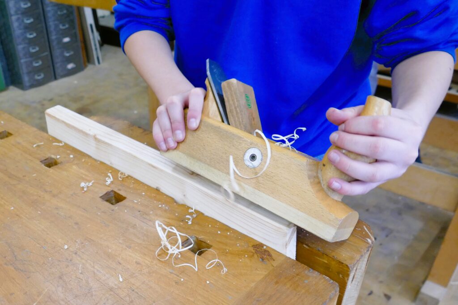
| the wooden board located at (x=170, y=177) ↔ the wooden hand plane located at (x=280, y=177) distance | 5.8 in |
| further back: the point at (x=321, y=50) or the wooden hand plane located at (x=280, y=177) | The point at (x=321, y=50) |
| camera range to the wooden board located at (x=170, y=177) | 26.7 in |
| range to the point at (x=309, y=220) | 23.1 in |
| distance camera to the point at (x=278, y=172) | 23.5 in |
